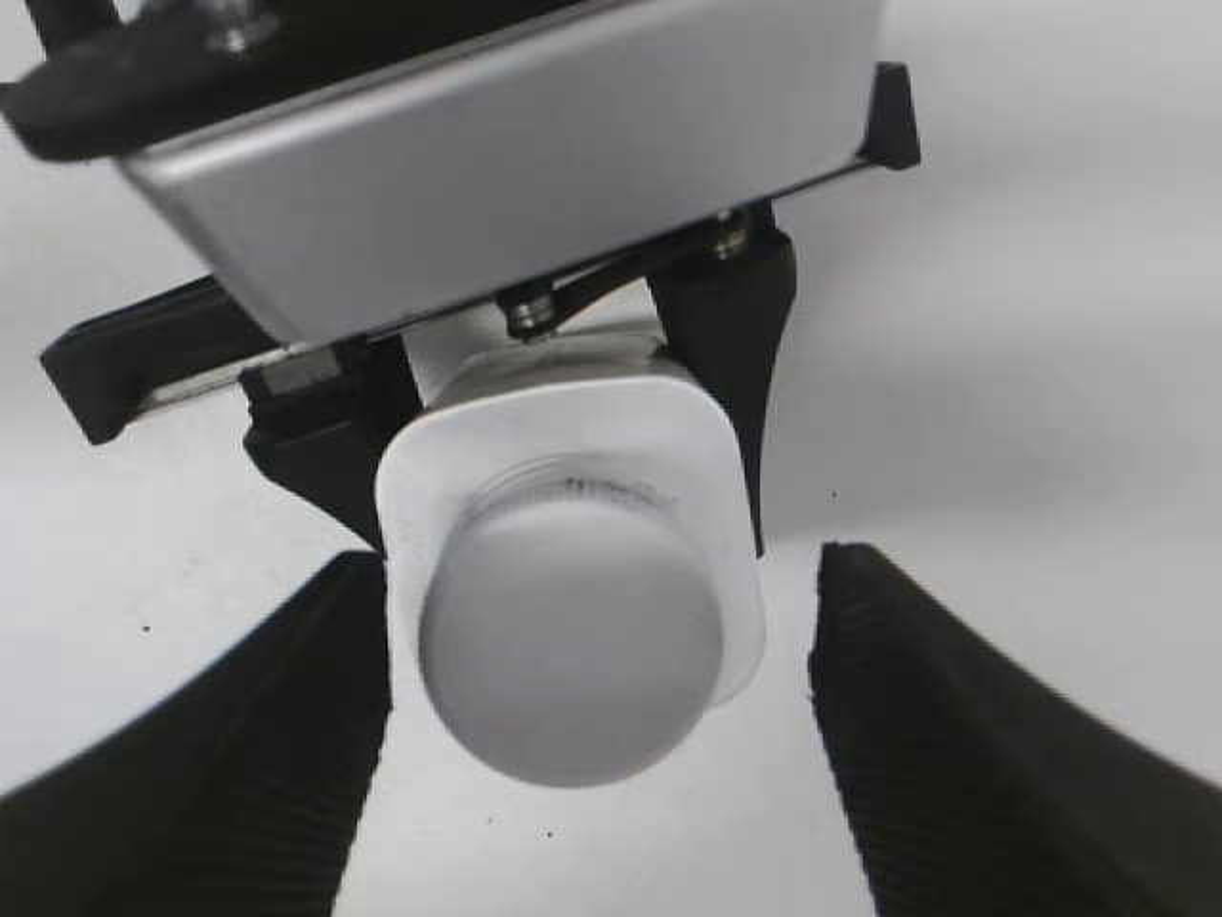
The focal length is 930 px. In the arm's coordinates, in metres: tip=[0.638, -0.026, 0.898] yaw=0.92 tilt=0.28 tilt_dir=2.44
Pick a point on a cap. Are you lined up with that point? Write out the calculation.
Cap: at (575, 660)
Going straight down, the gripper lands at: (606, 619)
Offset right in the picture: about -0.003 m
Offset up in the picture: about -0.004 m
Picture right, in the arm's axes = (cos(yaw), sin(yaw)) = (cos(0.92), sin(0.92)) = (0.606, 0.796)
Picture up, in the arm's axes = (-sin(yaw), cos(yaw)) = (-0.796, 0.606)
Move = offset right * picture right + offset up * picture up = -0.003 * (0.606, 0.796) + (-0.004) * (-0.796, 0.606) = (0.001, -0.005) m
Goal = tip + move = (0.638, -0.026) + (0.001, -0.005) = (0.639, -0.031) m
Distance to move = sqrt(0.001^2 + (-0.005)^2) = 0.005 m
Lined up (within 0.02 m)? 0.005 < 0.02, so yes
